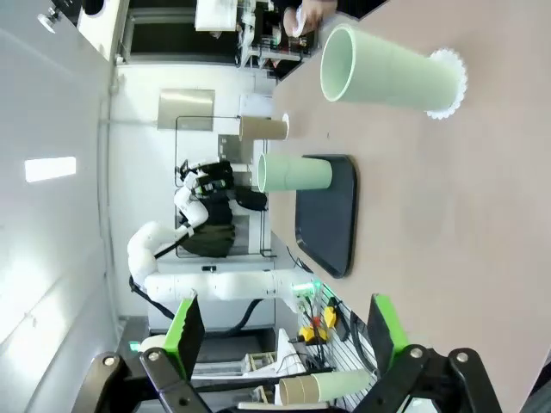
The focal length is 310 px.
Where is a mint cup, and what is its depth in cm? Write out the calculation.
Pixel: (280, 172)
Endpoints: (257, 173), (331, 173)
Size in the image = 331 - 257 = 74 px
True size ~ 17.0 cm
Depth = focal length * true size / size in the image = 310 * 17.0 / 74 = 71.2 cm
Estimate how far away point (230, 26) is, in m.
2.783
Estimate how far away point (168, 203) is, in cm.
425.6
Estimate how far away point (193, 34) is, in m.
3.995
